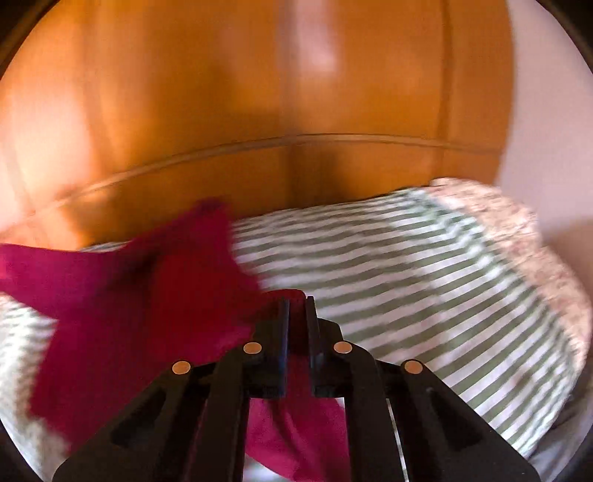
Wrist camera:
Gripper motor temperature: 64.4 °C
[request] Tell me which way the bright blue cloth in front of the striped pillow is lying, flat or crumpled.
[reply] The cloth in front of the striped pillow is dark red, not blue, and it is crumpled.
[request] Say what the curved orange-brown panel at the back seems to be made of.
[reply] Leather or a leather-like material
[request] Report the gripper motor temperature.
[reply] 64.4 °C
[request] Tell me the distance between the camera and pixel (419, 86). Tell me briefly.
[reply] Roughly 38.2 cm from the viewpoint.
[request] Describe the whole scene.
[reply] A crumpled dark red cloth lies in front of a striped green and white pillow, with a patterned beige fabric at the right. Behind them is a shiny orange-brown panel that looks like a headboard, next to a pale wall. The black jaws of a gripper reach in from the bottom of the view.
